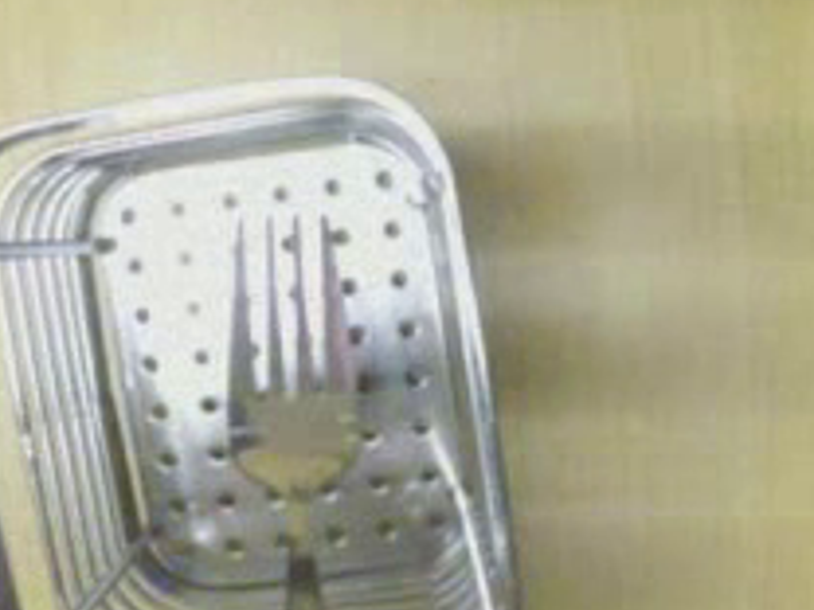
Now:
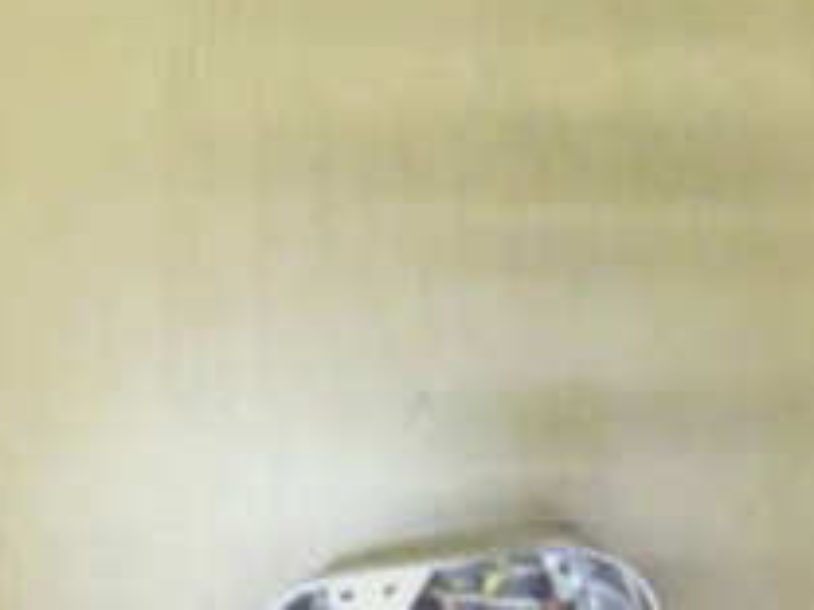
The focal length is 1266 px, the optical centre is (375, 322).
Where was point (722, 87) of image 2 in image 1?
out of view
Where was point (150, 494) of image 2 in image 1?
out of view
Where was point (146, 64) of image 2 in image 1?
out of view
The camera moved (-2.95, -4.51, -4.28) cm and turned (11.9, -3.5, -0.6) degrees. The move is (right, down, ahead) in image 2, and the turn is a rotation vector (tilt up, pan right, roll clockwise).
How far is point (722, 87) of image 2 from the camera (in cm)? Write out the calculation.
In image 1: out of view, so can't triangulate
Depth ≈ 33.5 cm
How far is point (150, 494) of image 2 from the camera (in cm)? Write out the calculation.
In image 1: out of view, so can't triangulate
Depth ≈ 32.5 cm
